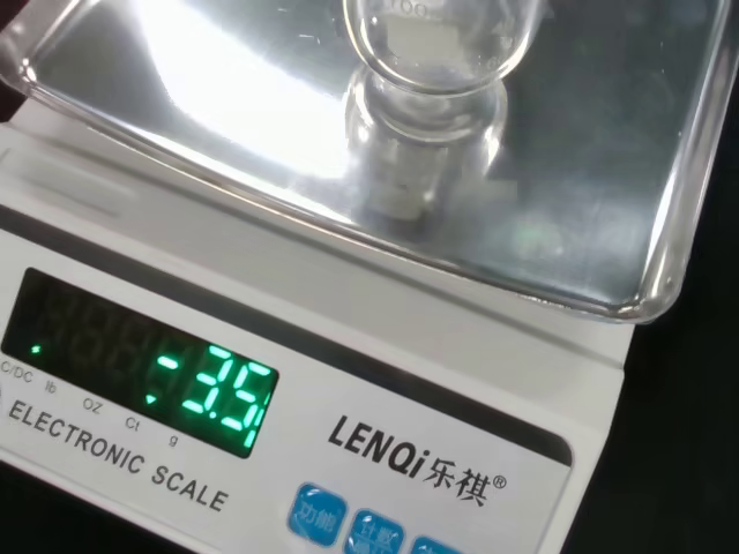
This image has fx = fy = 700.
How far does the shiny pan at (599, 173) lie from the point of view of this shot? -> 7.3 inches.
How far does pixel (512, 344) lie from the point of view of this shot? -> 7.2 inches.
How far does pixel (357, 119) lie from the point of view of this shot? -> 7.5 inches.
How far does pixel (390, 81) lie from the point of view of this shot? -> 7.7 inches.
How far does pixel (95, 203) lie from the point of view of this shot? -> 7.7 inches.
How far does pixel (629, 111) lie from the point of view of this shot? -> 7.6 inches.
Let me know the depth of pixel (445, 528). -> 7.1 inches.
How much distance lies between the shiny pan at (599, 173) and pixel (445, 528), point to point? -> 3.9 inches.
